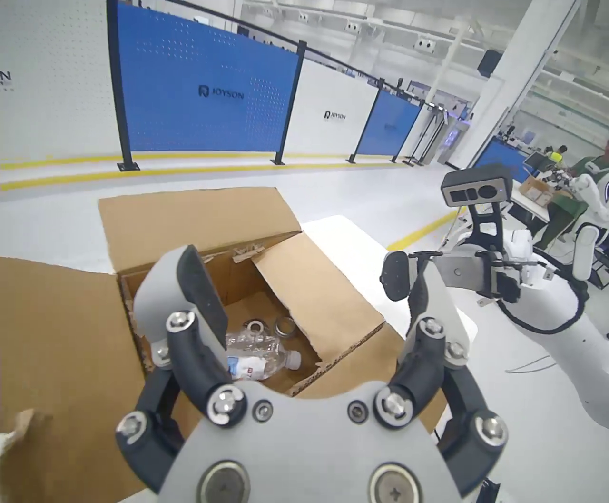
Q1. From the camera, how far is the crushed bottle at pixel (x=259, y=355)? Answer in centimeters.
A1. approx. 37.6cm

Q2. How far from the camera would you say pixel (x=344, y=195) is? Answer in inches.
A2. approx. 104.6in

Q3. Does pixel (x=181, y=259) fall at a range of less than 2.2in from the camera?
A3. no

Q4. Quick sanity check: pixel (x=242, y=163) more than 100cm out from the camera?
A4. yes

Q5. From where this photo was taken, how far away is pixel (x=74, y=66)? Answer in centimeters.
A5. approx. 119.8cm

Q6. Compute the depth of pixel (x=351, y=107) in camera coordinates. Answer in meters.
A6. approx. 2.720m

